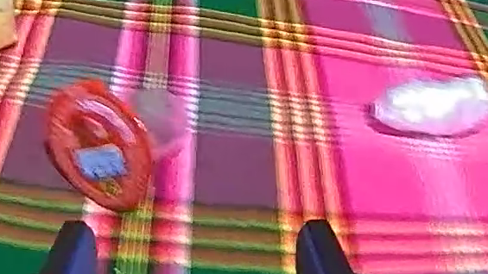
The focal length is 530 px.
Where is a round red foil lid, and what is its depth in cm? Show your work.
Location: (98, 142)
Endpoints: (53, 95), (146, 196)
Size in the image = sqrt((146 - 53)^2 + (196 - 95)^2) = 137 px
Actual size ≈ 4.8 cm
Distance from the camera = focal length * actual size / size in the image = 530 * 4.8 / 137 = 18.6 cm
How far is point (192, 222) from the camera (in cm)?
19.8
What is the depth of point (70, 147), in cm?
19.1
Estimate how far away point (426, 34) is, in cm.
33.1
